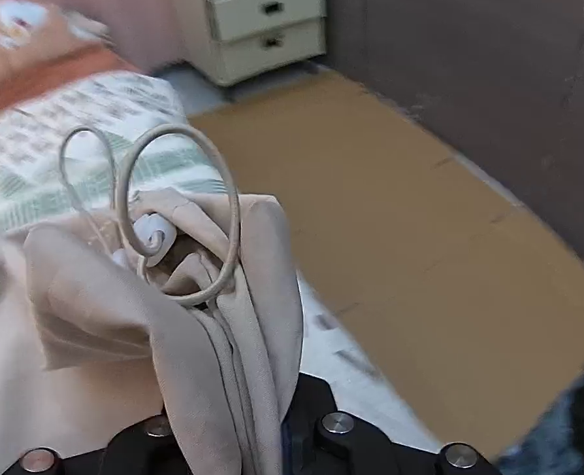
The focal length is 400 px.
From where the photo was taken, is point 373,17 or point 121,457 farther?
point 373,17

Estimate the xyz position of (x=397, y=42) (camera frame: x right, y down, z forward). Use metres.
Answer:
(0.327, -0.574, 1.074)

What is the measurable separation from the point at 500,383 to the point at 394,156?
2.194 feet

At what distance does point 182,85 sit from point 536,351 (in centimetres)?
148.6

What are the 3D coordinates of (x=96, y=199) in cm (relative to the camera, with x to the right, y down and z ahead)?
(-22.6, -4.5, 42.7)

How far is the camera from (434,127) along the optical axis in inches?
44.18

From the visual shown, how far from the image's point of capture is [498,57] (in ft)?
2.624

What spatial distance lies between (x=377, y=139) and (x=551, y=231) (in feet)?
1.841

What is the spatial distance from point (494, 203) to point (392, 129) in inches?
15.34

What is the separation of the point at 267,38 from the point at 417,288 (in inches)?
36.55

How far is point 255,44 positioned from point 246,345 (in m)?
1.314

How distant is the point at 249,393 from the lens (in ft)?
0.263

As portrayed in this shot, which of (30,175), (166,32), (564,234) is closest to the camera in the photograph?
(30,175)

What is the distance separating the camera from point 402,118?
1.209 m

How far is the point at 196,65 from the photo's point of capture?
138.0 cm

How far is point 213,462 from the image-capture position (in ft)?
0.217

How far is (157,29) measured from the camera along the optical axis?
1.352 meters

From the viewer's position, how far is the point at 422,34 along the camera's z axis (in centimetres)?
97.4

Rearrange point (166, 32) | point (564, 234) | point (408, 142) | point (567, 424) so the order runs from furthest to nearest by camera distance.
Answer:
1. point (166, 32)
2. point (408, 142)
3. point (564, 234)
4. point (567, 424)

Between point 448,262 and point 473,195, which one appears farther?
point 473,195

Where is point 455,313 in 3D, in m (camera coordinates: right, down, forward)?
(0.335, 0.152, 0.763)

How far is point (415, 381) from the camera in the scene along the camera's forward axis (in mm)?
682

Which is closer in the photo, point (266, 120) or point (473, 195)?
point (473, 195)
